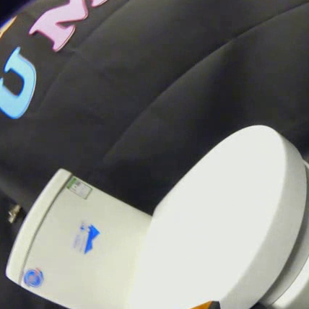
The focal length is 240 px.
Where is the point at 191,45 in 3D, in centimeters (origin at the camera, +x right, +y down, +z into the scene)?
(5.6, -33.7, 58.6)

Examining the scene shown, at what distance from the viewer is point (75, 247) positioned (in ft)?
1.62

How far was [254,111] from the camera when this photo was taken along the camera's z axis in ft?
2.03

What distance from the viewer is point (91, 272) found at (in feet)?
1.53

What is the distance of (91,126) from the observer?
2.827ft

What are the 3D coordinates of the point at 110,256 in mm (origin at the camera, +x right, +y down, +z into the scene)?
(-126, 254, 512)

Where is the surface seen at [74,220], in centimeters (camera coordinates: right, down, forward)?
(-20.9, 15.9, 54.1)

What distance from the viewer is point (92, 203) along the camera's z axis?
23.61 inches

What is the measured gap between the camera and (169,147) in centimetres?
78.7

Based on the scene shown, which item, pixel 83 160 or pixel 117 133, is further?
pixel 83 160

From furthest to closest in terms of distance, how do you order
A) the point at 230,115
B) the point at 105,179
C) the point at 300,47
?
the point at 105,179, the point at 230,115, the point at 300,47

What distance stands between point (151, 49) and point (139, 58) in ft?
0.14

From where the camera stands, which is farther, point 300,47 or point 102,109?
point 102,109

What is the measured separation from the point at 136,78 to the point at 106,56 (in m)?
0.15

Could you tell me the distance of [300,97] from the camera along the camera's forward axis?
21.61 inches

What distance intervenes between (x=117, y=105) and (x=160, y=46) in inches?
9.86

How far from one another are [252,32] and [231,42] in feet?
0.20

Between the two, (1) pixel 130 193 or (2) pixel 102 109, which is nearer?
(2) pixel 102 109

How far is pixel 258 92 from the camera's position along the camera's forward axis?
58.8 cm

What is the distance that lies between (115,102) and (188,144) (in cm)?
29.6

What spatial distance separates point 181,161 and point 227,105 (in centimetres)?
26.9

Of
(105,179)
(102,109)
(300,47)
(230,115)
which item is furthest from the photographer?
(105,179)

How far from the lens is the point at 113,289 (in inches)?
17.97
